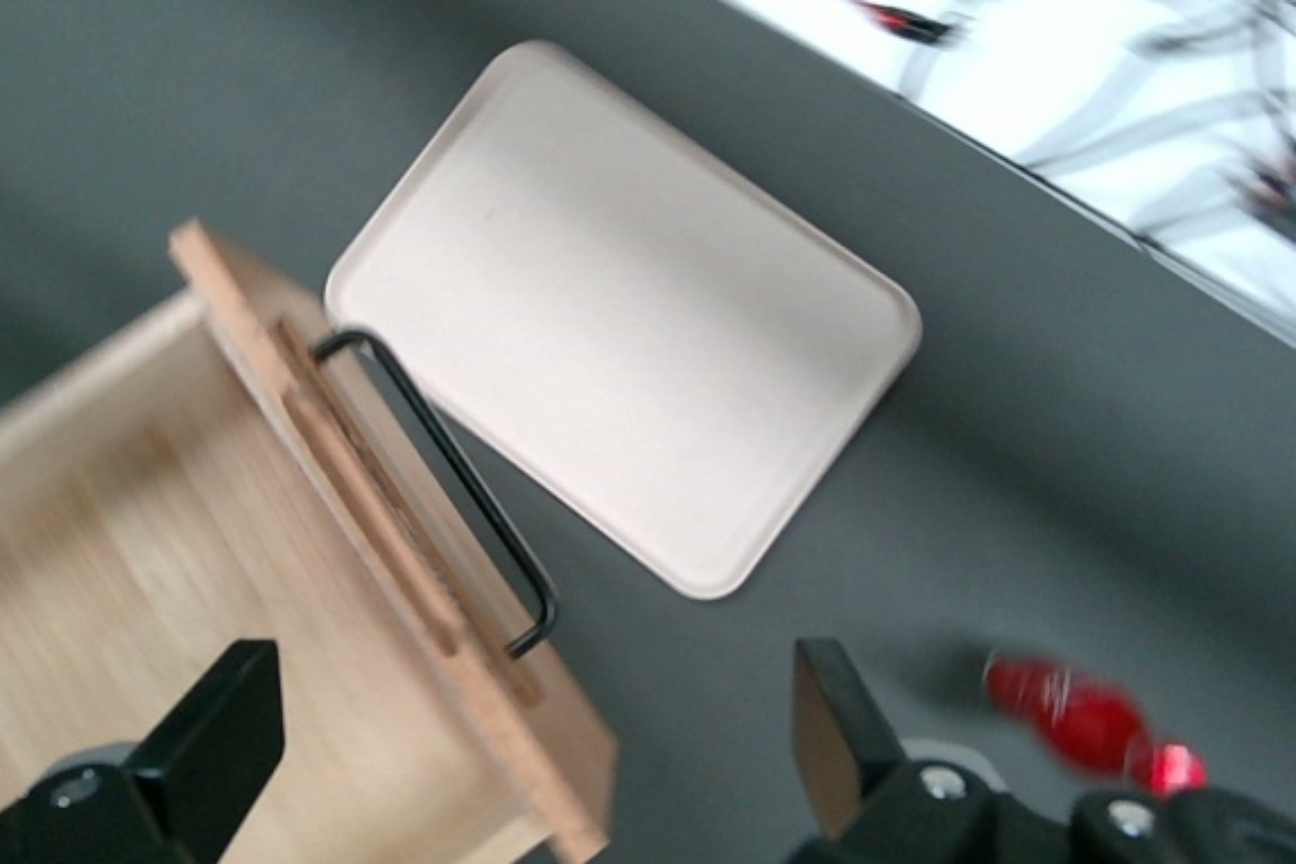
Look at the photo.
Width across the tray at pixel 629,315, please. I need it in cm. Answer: 27.2 cm
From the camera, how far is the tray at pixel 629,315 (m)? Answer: 0.644 m
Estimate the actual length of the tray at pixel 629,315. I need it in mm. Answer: 383 mm
